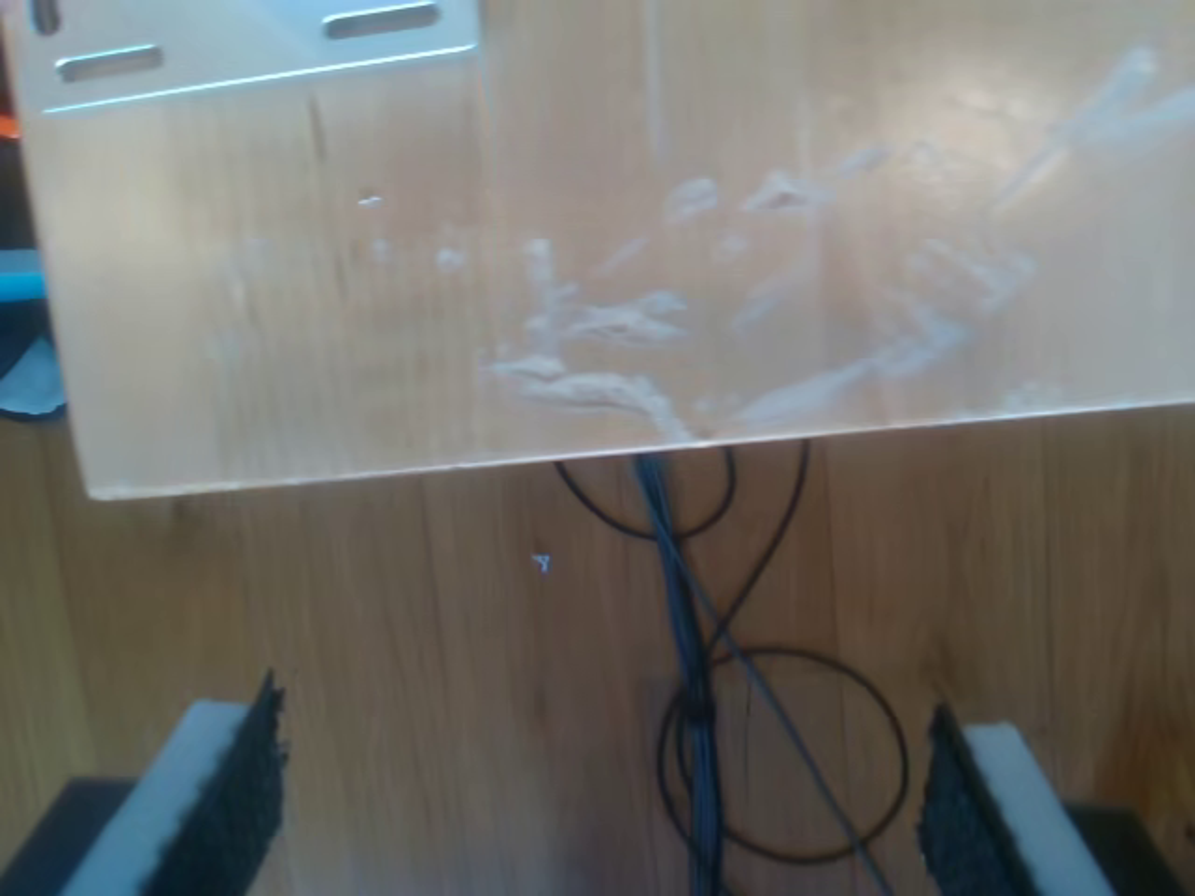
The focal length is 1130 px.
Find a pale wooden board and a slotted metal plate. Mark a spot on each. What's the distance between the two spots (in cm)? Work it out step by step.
Pale wooden board: at (981, 260), depth ≈ 30.4 cm
Slotted metal plate: at (114, 51), depth ≈ 30.8 cm
Offset across the image ≈ 23.8 cm
Depth offset = 30.8 - 30.4 = 0.4 cm
Straight-line distance = √(offset across the image² + depth offset²) = √(23.8² + 0.4²) = 23.8 cm
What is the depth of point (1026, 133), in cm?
29.7
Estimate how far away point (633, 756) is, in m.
0.62
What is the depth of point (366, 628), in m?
0.63
